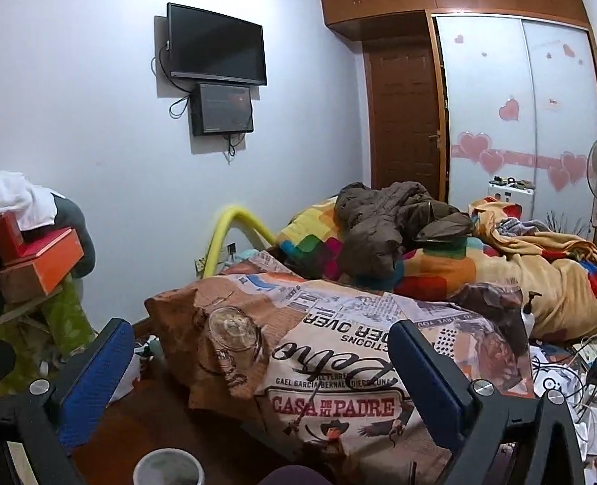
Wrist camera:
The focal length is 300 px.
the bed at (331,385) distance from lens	57cm
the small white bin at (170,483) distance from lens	62cm
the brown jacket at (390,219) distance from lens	92cm
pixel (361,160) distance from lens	324cm
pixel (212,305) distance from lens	74cm
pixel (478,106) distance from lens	190cm
